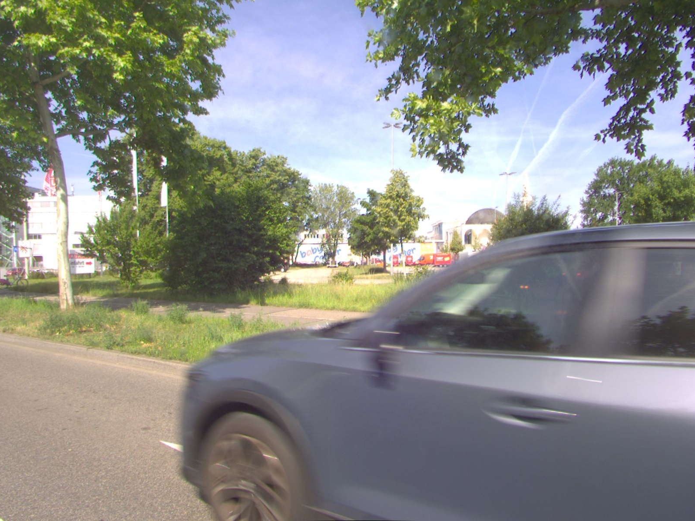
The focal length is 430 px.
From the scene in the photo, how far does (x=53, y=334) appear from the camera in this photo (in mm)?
9211

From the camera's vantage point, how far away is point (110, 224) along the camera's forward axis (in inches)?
915

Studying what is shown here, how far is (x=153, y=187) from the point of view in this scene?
2262 inches

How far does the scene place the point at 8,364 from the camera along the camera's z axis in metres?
7.20

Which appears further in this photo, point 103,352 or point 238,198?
point 238,198

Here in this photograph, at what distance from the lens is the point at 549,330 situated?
9.58 ft

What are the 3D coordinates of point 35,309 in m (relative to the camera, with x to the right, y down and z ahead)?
(-10.59, 1.61, 14.80)

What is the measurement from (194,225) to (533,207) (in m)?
13.4

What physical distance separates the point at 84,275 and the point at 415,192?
31.8 m

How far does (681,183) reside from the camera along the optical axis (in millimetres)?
26674

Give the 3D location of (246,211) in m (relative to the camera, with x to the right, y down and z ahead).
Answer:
(-4.43, -2.09, 18.97)

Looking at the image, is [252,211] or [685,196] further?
[685,196]

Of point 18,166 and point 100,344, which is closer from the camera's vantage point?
point 100,344

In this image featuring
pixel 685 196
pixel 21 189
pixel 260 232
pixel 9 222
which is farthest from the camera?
pixel 685 196

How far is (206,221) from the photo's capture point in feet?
59.3

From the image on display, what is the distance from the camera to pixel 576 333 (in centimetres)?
283

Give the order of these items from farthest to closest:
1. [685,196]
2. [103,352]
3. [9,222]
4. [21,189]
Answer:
[685,196], [9,222], [21,189], [103,352]

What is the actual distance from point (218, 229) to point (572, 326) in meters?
17.2

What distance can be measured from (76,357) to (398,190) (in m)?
18.1

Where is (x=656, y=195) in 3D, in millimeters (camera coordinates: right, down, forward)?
(20073, -4078, 27154)

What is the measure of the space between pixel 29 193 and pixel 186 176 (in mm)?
10669

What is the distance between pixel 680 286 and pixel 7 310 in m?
18.1

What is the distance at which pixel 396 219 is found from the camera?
2273cm
